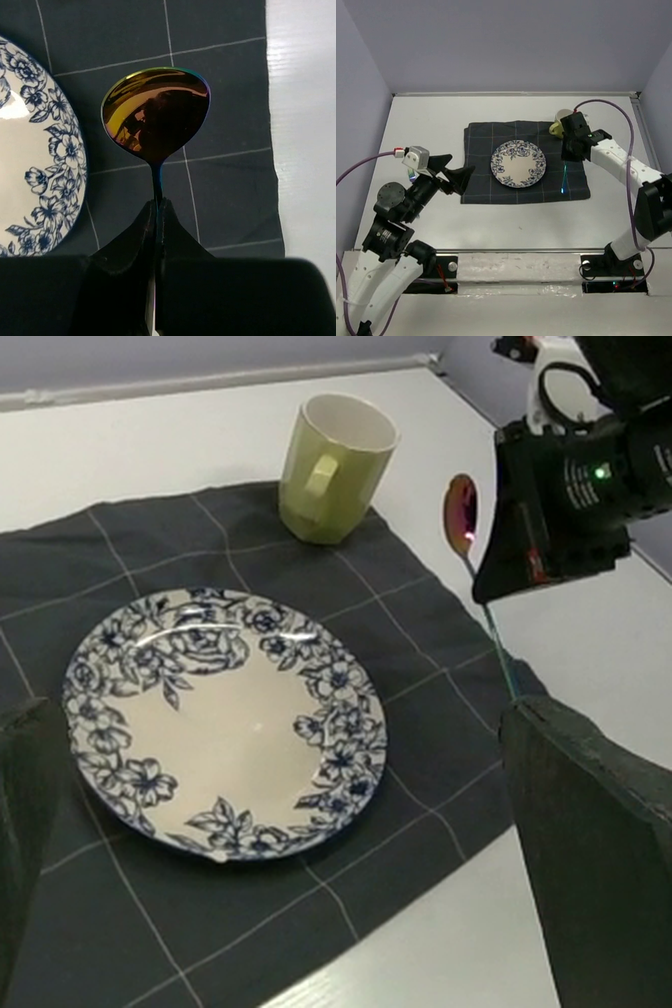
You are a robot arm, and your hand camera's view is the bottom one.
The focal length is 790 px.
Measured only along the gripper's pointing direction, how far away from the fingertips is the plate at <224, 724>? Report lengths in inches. 7.6 inches
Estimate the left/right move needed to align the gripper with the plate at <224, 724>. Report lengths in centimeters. left 5.2 centimeters
